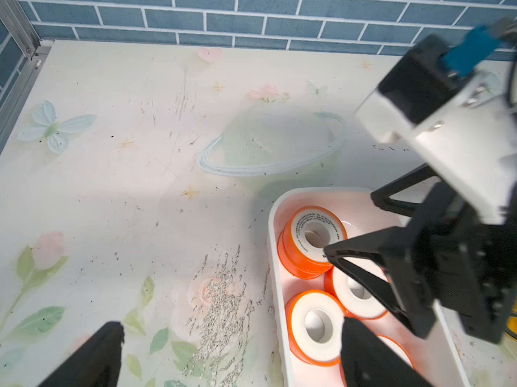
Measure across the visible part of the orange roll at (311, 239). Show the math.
Actual size ≈ 8.7 cm
Endpoints: (294, 275), (327, 210)
Apparent size = √((327 - 294)² + (275 - 210)²) = 73 px
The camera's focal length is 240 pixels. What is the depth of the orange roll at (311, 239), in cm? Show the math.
Depth = focal length × actual size / apparent size = 240 × 8.7 / 73 = 28.6 cm
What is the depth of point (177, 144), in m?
0.41
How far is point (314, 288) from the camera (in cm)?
31.2
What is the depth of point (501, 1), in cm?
50.4
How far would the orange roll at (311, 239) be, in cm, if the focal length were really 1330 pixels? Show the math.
Depth = focal length × actual size / apparent size = 1330 × 8.7 / 73 = 158.5 cm
